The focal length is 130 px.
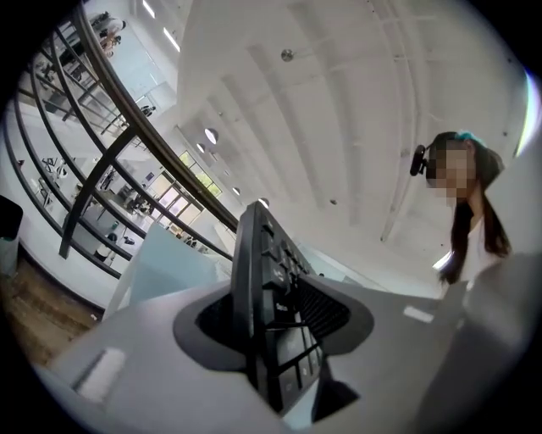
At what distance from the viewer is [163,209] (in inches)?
19.95
